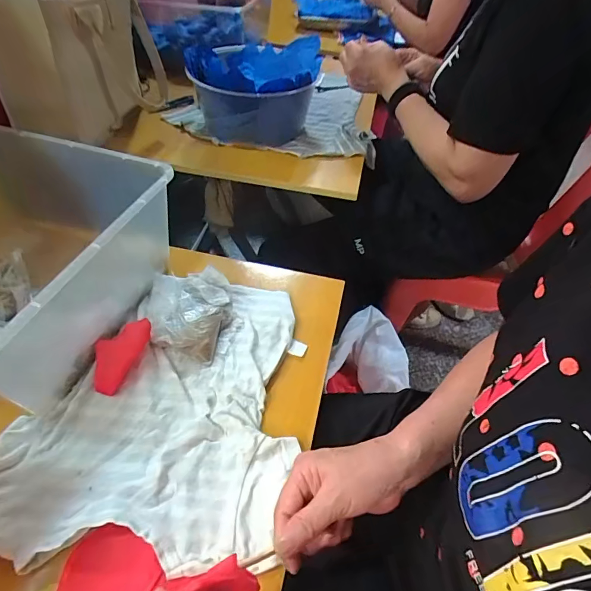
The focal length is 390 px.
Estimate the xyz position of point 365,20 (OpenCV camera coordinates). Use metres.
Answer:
(0.236, -0.921, 1.302)

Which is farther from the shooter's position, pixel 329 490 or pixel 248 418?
pixel 248 418

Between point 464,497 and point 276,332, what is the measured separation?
0.888ft

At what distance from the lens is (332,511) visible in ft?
0.968

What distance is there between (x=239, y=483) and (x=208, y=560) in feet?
0.213

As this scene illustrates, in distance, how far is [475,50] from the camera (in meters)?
0.556

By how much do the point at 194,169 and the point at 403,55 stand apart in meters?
0.489

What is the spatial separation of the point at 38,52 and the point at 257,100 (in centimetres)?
32.4

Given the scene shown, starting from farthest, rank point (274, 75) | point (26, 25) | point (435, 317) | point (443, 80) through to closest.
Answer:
point (435, 317)
point (274, 75)
point (443, 80)
point (26, 25)

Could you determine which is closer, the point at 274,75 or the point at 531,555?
the point at 531,555

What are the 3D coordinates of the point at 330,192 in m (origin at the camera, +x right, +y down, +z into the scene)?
(0.057, -0.165, 0.625)

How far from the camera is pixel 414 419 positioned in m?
0.356

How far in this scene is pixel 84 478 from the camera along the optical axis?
36.4 centimetres

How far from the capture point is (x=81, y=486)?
36.0cm

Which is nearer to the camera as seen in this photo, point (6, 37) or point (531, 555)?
point (531, 555)

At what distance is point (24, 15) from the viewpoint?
51.5 cm

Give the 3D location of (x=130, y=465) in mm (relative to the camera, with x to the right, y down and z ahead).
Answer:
(-158, 163, 371)

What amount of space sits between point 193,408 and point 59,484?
0.134 m

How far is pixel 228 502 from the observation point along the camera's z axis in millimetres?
355

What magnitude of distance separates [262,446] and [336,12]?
145.4cm

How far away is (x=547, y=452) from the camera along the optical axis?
8.60 inches

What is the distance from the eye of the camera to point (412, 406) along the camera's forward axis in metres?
0.448

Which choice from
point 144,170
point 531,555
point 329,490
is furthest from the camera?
point 144,170
